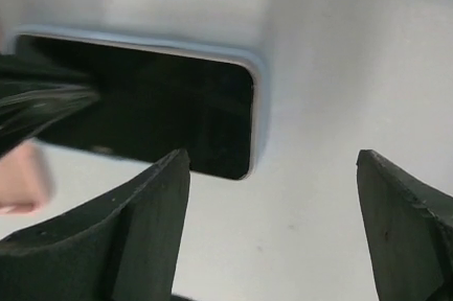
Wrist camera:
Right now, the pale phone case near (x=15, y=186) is 22.4 centimeters from the gripper tips.
